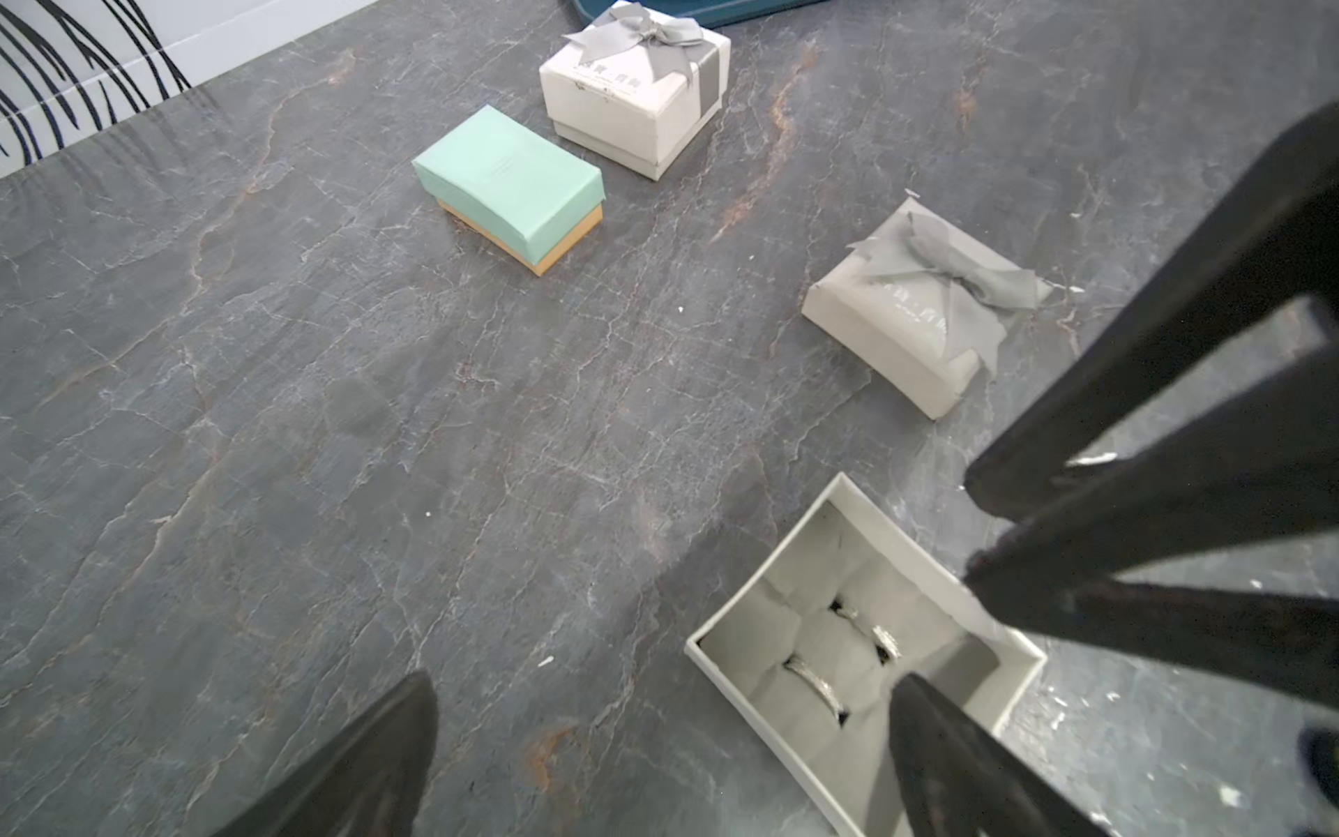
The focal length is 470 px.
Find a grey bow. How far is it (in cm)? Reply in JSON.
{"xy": [987, 289], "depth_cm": 19.7}
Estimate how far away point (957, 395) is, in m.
0.185
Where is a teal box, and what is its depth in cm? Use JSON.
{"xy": [504, 178], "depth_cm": 22.1}
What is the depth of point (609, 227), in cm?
24.7
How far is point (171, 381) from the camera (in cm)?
21.3
